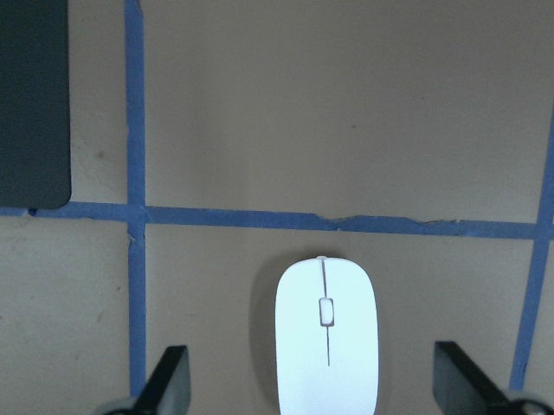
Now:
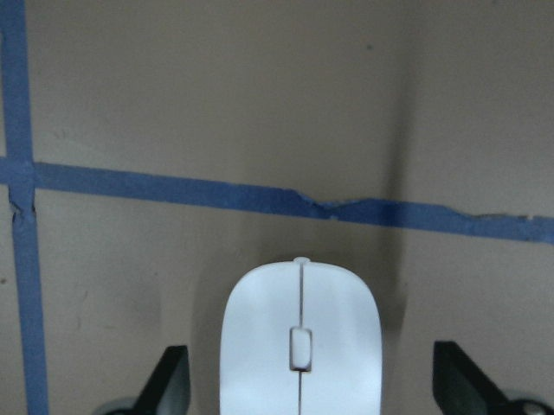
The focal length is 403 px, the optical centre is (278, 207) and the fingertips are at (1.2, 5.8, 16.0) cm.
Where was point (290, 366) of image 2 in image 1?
[320, 323]
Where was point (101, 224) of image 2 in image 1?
[189, 244]
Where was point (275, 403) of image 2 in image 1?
[312, 349]
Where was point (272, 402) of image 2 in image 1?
[310, 348]
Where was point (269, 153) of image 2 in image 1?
[297, 191]
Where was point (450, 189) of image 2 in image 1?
[408, 207]
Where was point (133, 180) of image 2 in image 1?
[211, 213]
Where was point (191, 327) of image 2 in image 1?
[249, 309]
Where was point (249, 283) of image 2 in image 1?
[290, 272]
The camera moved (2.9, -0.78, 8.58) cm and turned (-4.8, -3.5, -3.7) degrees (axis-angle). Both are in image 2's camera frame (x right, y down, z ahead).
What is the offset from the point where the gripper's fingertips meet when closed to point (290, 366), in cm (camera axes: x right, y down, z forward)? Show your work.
Match in image 1: (320, 323)
Lens distortion: small
With the camera's turn undone = (320, 323) rotated by (4.8, 3.5, 3.7) degrees = (338, 291)
Disparity in y = 291 - 366 = -75 px
Pixels from centre = 291 - 207 = 84 px
Depth = (focal length * move down - pixels from centre * move ahead) / disparity = (403 * (-0.78) - 84 * 8.58) / (-75) = (-314.34 - 720.72) / (-75) = -1035.06 / (-75) = 13.8 cm
Right of the camera = (x - centre x) * depth / focal length = (290 - 278) * 13.8 / 403 = 0.4 cm
Down from the camera = (y - centre y) * depth / focal length = (366 - 207) * 13.8 / 403 = 5.4 cm
From the fingertips = (right, down, depth) - fingertips = (0.4, 5.4, 13.8) - (1.2, 5.8, 16.0) = (-0.8, -0.4, -2.2) cm
Between the fingers? yes
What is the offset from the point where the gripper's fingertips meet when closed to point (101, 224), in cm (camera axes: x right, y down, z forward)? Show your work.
Match in image 1: (189, 244)
Lens distortion: small
With the camera's turn undone = (189, 244) rotated by (4.8, 3.5, 3.7) degrees = (214, 205)
Disparity in x = 214 - 101 = 113 px
Pixels from centre = 214 - 278 = -64 px
Depth = (focal length * move right - pixels from centre * move ahead) / disparity = (403 * 2.9 - (-64) * 8.58) / 113 = (1168.7 - (-549.12)) / 113 = 1717.82 / 113 = 15.2 cm
Right of the camera = (x - centre x) * depth / focal length = (101 - 278) * 15.2 / 403 = -6.7 cm
Down from the camera = (y - centre y) * depth / focal length = (224 - 207) * 15.2 / 403 = 0.6 cm
From the fingertips = (right, down, depth) - fingertips = (-6.7, 0.6, 15.2) - (1.2, 5.8, 16.0) = (-7.9, -5.2, -0.8) cm
Between the fingers? no
